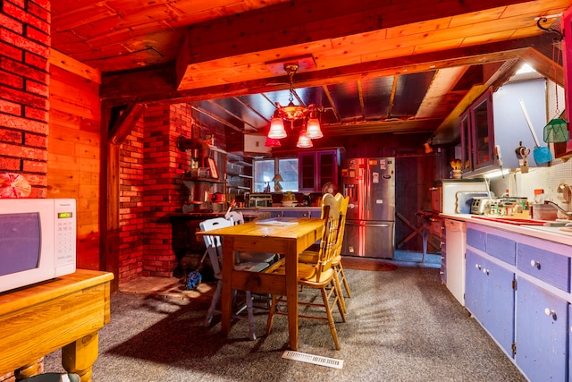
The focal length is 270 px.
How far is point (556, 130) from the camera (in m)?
1.80
